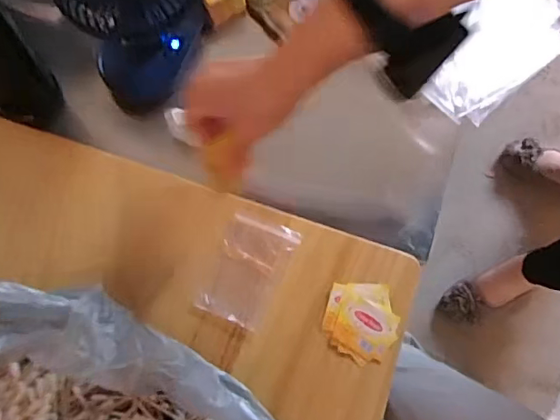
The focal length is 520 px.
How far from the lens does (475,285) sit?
0.935m

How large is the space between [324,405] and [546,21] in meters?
0.502

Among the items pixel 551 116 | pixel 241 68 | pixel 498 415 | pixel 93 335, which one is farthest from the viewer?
pixel 551 116

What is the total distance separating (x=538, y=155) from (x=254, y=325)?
0.772 metres

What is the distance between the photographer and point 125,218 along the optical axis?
1.598 ft

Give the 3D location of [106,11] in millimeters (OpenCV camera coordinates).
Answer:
(-163, -187, 485)

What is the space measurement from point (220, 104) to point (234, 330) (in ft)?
0.658

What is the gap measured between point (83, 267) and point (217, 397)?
184mm

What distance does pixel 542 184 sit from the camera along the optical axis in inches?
39.27

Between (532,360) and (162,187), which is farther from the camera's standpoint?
(532,360)

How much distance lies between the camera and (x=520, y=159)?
99.3cm

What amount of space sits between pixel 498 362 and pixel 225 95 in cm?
79.8

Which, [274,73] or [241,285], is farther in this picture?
[241,285]

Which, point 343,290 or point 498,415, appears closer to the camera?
point 343,290

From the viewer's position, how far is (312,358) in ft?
1.522

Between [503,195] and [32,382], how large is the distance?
2.932 ft

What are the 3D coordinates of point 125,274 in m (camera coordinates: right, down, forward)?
(-0.142, 0.059, 0.475)

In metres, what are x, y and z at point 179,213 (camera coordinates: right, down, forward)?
(-0.095, 0.003, 0.487)

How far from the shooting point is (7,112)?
20.44 inches

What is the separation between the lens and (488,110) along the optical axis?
1.856 feet

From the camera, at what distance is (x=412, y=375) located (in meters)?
0.545

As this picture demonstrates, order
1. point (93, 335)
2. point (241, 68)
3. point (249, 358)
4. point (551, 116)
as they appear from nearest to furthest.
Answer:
point (93, 335) → point (241, 68) → point (249, 358) → point (551, 116)

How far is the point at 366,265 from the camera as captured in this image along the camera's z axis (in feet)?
1.592
